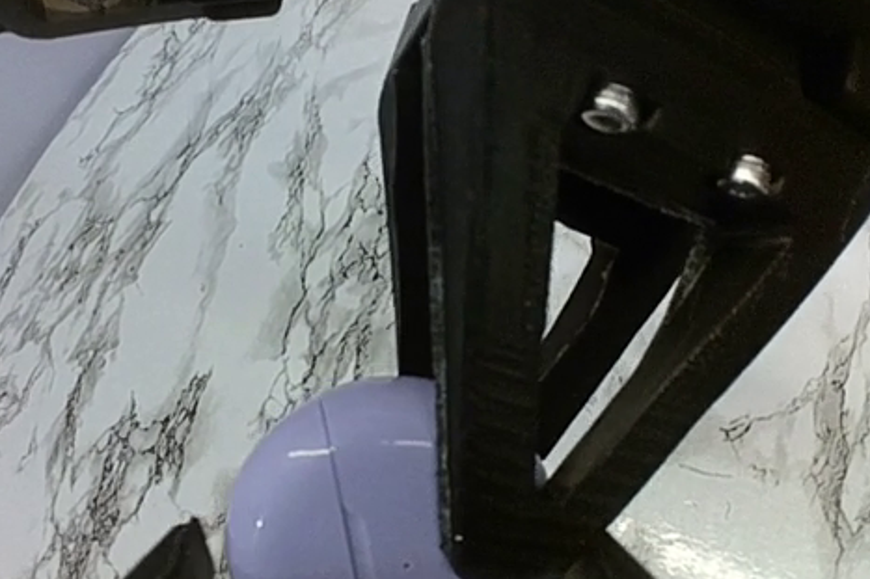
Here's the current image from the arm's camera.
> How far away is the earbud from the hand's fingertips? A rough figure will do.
It measures 2 centimetres.
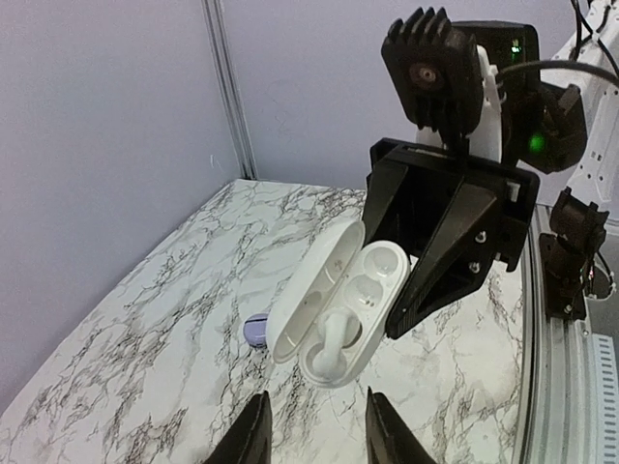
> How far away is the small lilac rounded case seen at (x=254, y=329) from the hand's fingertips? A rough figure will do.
It measures 35 centimetres.
